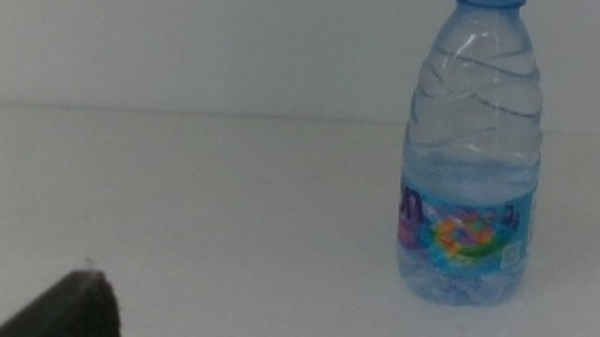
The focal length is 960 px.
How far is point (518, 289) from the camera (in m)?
0.493
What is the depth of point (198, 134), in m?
0.637
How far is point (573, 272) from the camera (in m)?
0.514
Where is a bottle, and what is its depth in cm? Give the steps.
Pixel: (471, 149)
Edge pixels: (407, 126), (540, 136)
Size in pixels = sqrt((540 - 407)^2 + (136 - 126)^2) = 133 px
Physical size ≈ 6.3 cm
Depth = focal length * physical size / size in pixels = 960 * 6.3 / 133 = 45.5 cm
